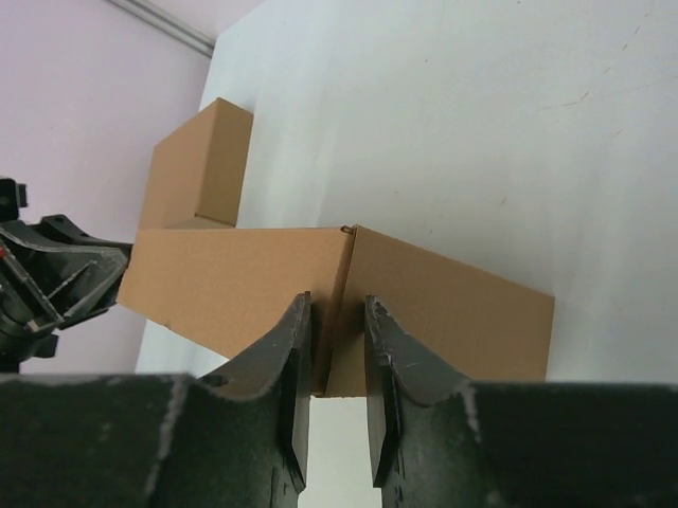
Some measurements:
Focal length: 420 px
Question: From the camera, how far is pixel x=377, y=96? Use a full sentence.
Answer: From where the picture was taken, pixel x=377, y=96 is about 43.8 centimeters away.

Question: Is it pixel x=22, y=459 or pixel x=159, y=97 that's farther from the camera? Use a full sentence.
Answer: Of the pair pixel x=22, y=459 and pixel x=159, y=97, the one farther out is pixel x=159, y=97.

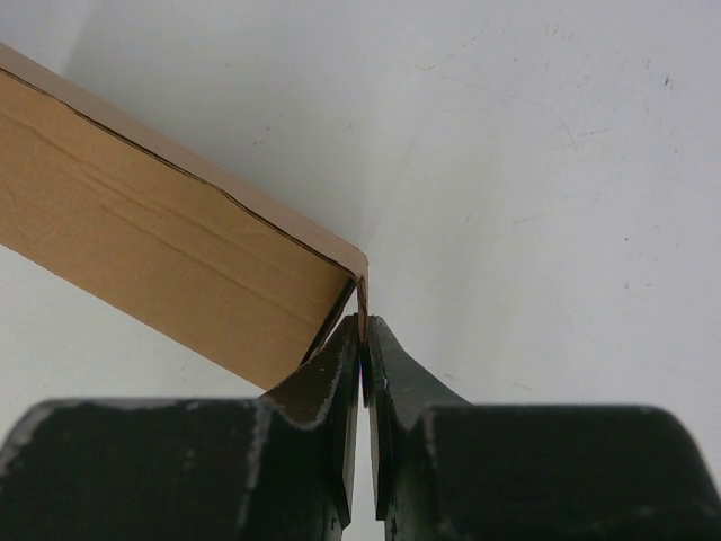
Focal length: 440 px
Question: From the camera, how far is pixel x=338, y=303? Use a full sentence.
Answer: From where the picture was taken, pixel x=338, y=303 is about 16.4 centimeters away.

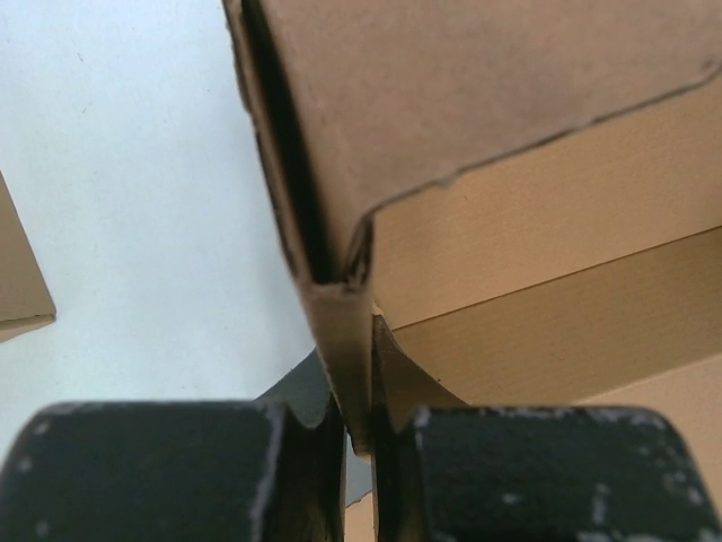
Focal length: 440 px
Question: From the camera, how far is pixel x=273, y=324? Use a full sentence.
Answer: From where the picture was taken, pixel x=273, y=324 is about 23.3 centimeters away.

